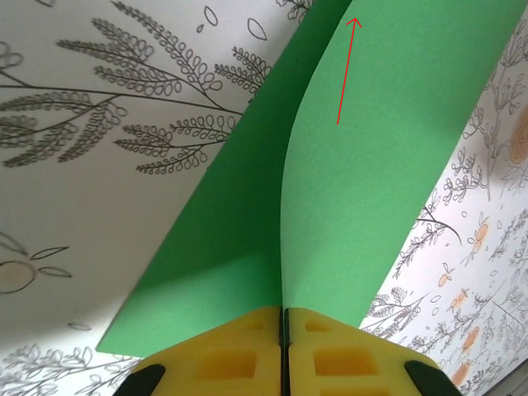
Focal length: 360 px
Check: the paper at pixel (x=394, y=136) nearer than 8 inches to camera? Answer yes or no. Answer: yes
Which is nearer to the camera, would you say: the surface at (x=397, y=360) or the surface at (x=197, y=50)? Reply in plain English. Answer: Should be the surface at (x=397, y=360).
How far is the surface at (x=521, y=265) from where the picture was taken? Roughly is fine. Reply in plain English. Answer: I'd estimate 11 inches.
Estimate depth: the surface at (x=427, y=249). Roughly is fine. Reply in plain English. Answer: Somewhere near 7 inches.
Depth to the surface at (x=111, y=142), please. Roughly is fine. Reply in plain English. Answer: I'd say 3 inches.
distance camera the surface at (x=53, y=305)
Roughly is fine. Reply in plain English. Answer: Around 3 inches.
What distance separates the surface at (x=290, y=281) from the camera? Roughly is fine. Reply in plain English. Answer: The surface at (x=290, y=281) sits about 5 inches away.
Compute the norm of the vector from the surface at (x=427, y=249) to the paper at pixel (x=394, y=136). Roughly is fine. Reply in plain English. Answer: My estimate is 3 inches.
